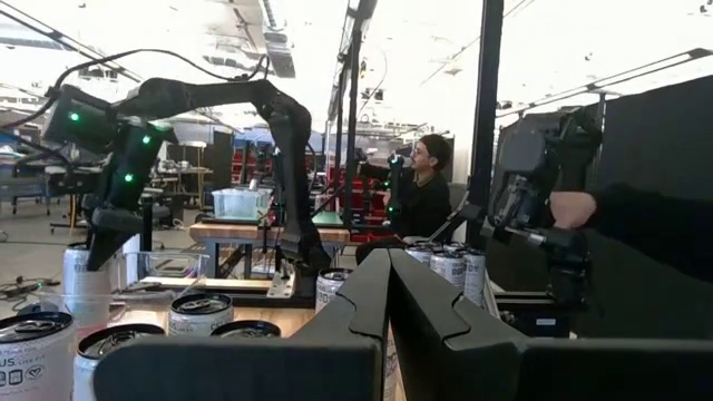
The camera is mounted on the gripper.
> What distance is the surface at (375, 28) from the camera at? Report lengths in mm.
I'd estimate 3975 millimetres.
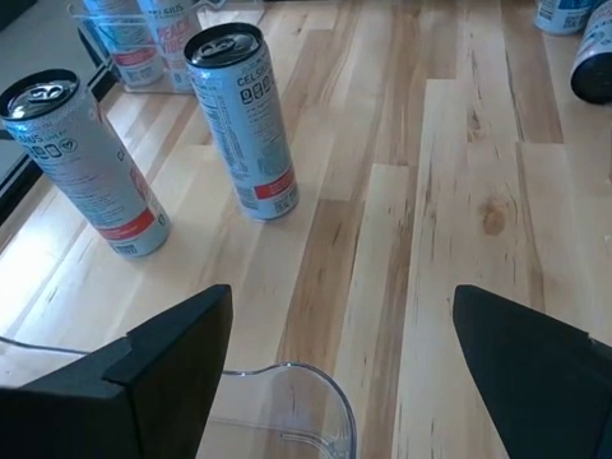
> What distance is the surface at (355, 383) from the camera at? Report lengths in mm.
I'd estimate 282 millimetres.
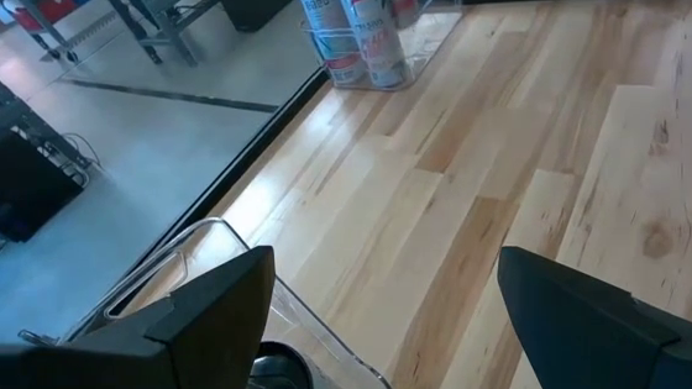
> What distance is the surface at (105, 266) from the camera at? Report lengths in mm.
I'd estimate 2096 millimetres.
